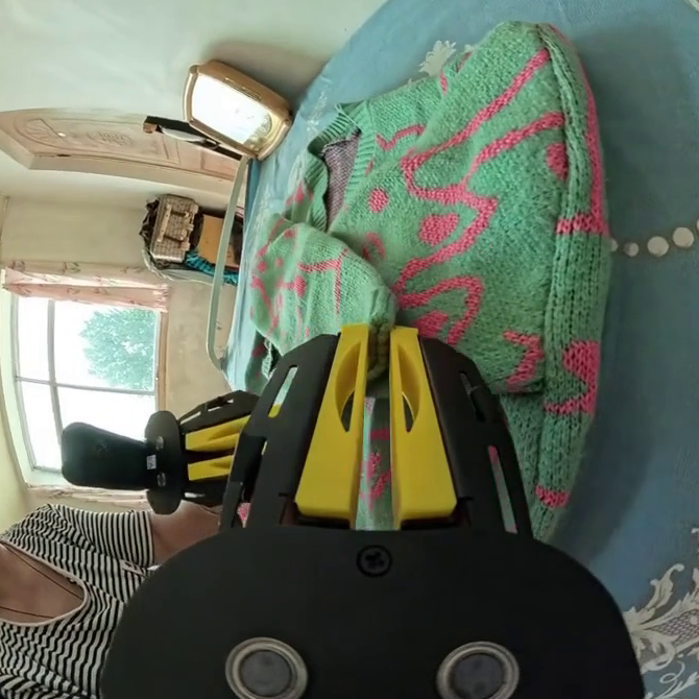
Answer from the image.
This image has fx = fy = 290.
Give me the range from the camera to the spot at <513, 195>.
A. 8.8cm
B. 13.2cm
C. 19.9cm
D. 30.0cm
B. 13.2cm
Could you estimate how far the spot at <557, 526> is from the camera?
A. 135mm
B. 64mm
A. 135mm
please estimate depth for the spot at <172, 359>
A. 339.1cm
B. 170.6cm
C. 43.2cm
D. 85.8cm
A. 339.1cm
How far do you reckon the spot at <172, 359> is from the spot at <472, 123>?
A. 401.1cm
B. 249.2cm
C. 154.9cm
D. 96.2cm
A. 401.1cm
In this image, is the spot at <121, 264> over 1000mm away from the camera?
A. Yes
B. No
A. Yes
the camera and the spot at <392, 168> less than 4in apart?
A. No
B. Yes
A. No
